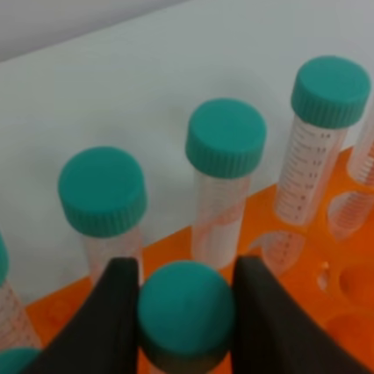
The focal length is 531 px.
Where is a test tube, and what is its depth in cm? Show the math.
Location: (186, 313)
Edge pixels: (138, 317), (234, 317)
Apparent span = 234 - 138 = 96 px
Real span: about 1.9 cm
Depth = focal length * real span / apparent span = 531 * 1.9 / 96 = 10.5 cm
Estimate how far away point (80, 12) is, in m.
0.344
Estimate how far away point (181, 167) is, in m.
0.277
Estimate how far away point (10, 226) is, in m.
0.252
